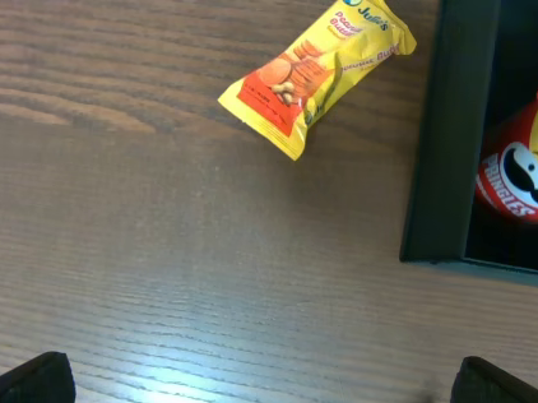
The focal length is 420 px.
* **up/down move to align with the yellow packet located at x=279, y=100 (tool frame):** 1.3in up
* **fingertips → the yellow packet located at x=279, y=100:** 7.6in
